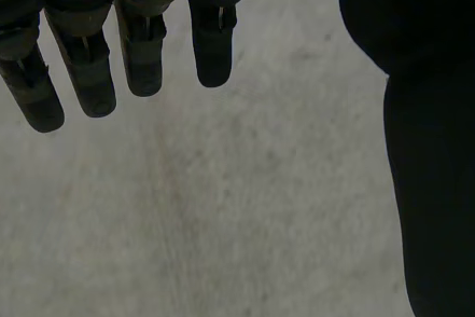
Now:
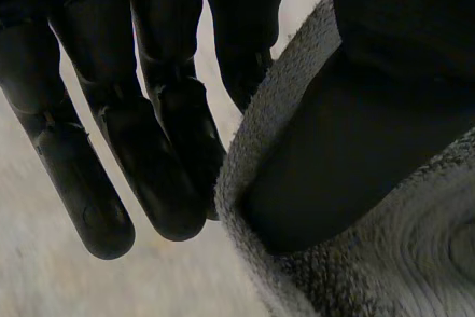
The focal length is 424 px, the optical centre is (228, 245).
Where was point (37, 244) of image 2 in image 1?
out of view
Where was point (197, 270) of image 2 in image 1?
[18, 241]
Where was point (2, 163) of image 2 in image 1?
out of view
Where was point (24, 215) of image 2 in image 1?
out of view
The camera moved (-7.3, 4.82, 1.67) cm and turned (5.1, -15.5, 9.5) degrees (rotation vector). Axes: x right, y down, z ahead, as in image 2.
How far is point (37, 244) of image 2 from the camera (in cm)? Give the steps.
Same point in image 1: out of view, so can't triangulate
Estimated depth: about 60.9 cm
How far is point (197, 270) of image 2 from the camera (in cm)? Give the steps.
Same point in image 1: (18, 241)
Lens distortion: small
With the camera's turn undone = (18, 241) rotated by (-5.1, 15.5, -9.5) degrees = (150, 300)
Disparity in x = 150 - 197 = -47 px
Pixels from centre = 150 - 228 = -78 px
Depth = (focal length * move right - pixels from centre * move ahead) / disparity = (424 * (-7.3) - (-78) * 1.67) / (-47) = (-3095.2 - (-130.26)) / (-47) = -2964.94 / (-47) = 63.1 cm
